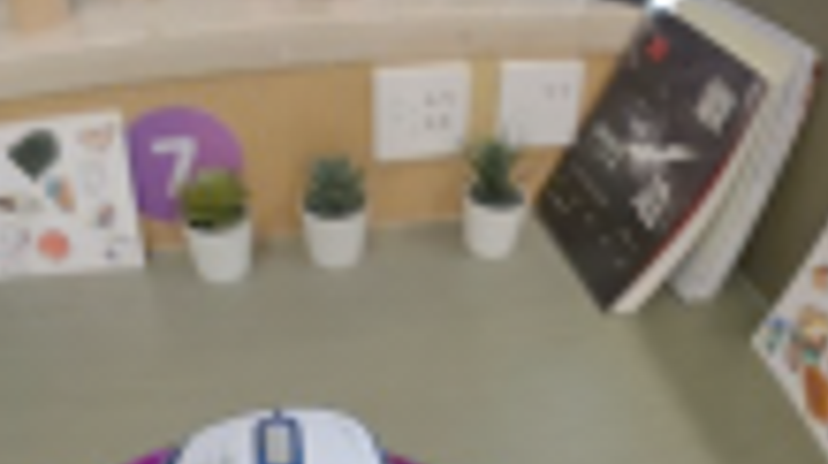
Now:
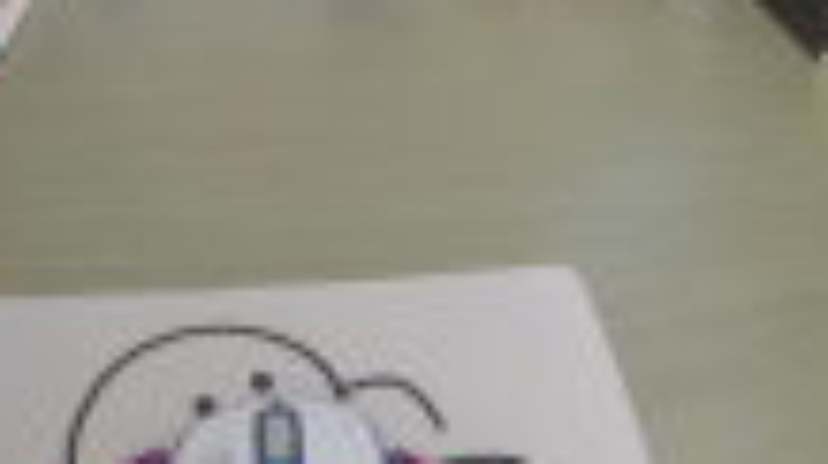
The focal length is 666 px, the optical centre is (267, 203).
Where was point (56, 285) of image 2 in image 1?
out of view
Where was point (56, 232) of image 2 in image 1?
out of view
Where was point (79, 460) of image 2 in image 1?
out of view
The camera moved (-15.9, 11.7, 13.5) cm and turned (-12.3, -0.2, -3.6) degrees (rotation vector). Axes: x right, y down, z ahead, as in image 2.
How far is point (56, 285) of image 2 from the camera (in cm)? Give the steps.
Match in image 1: out of view, so can't triangulate
Depth ~ 25.6 cm
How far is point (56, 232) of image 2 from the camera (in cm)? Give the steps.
Match in image 1: out of view, so can't triangulate
Depth ~ 27.7 cm
